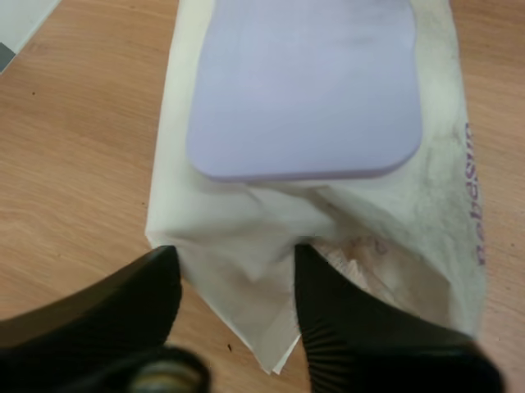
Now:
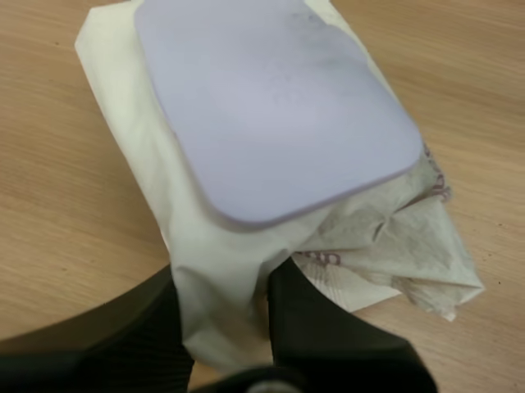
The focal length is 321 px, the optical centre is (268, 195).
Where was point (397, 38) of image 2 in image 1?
out of view
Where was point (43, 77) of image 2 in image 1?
[121, 39]
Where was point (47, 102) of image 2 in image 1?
[125, 61]
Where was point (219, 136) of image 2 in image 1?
[262, 68]
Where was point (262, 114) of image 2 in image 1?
[304, 45]
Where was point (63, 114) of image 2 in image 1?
[138, 70]
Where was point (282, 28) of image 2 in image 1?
out of view
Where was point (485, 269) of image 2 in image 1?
out of view
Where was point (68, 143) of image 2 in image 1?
[143, 96]
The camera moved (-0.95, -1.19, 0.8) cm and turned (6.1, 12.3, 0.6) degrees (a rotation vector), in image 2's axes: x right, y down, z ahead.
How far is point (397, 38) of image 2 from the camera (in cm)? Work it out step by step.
Match in image 1: out of view, so can't triangulate
Depth by eye ≈ 24.7 cm
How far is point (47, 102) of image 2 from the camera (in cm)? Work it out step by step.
Match in image 1: (125, 61)
Lens distortion: small
With the camera's turn undone = (125, 61) rotated by (-6.1, -12.3, -0.6) degrees = (39, 87)
Parallax in y = 87 - 102 = -15 px
Pixels from centre = 87 - 195 = -108 px
Depth = (focal length * move down - pixels from centre * move ahead) / parallax = (321 * (-1.19) - (-108) * 0.8) / (-15) = (-381.99 - (-86.4)) / (-15) = -295.59 / (-15) = 19.7 cm
